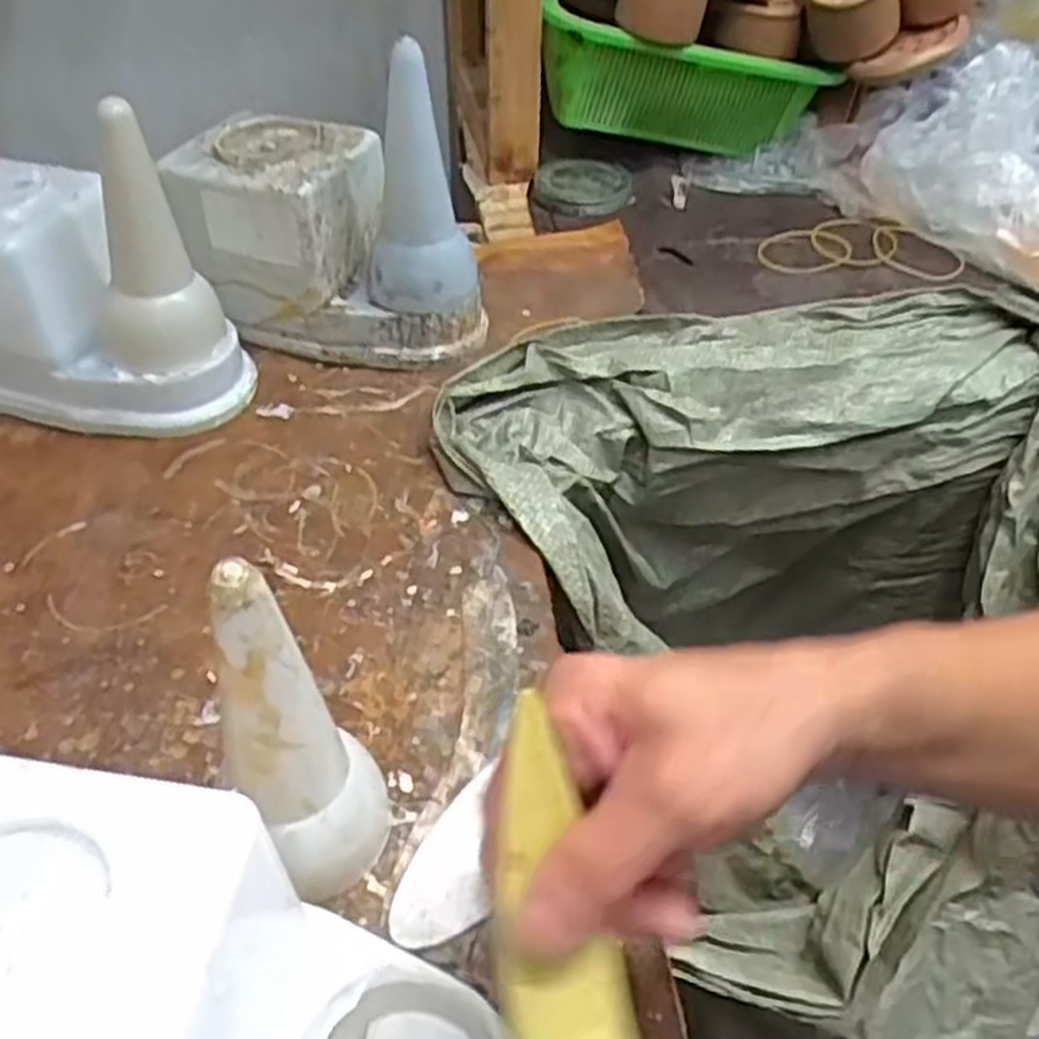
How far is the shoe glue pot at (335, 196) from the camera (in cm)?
60.9
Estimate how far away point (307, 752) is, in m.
0.32
